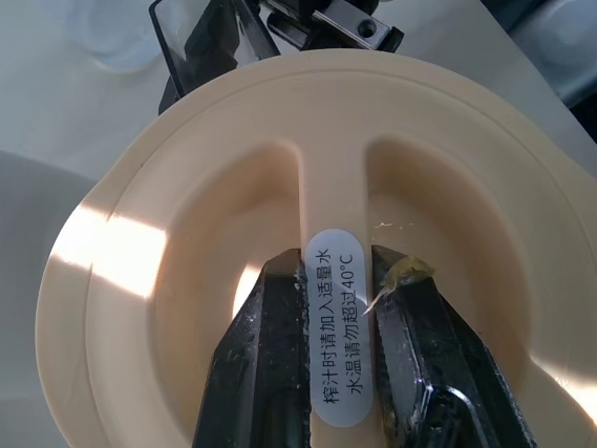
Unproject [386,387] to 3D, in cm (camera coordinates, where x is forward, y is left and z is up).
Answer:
(7.3, -1.5, -2.9)

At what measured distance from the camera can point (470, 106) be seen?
0.103 meters

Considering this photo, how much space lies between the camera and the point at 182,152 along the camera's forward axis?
4.11 inches

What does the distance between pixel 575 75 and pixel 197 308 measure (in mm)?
394

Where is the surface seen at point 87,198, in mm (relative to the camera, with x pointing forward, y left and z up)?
(103, 53, 6)

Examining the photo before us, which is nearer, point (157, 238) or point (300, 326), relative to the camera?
point (300, 326)

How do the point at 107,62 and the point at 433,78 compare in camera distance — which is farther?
the point at 107,62

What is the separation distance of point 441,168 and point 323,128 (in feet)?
0.098

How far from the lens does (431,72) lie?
0.107m

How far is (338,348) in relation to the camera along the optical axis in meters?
0.081

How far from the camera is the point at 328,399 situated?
78 millimetres

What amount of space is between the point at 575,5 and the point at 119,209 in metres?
0.417

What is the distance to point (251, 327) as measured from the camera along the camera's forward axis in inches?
2.67

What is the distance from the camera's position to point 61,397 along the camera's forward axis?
9.0 cm

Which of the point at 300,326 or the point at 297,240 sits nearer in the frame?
the point at 300,326

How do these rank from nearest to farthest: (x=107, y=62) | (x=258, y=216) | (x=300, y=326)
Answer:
(x=300, y=326)
(x=258, y=216)
(x=107, y=62)

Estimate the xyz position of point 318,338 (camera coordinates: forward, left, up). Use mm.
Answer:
(81, -4, -22)

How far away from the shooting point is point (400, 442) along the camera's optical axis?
2.50 inches

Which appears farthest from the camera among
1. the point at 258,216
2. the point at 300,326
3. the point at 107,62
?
the point at 107,62

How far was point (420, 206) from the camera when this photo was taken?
4.42 inches

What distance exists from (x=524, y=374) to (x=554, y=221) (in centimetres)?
3.4

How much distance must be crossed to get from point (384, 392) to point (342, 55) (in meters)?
0.083

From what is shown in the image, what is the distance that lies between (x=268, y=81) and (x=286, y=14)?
0.065 meters
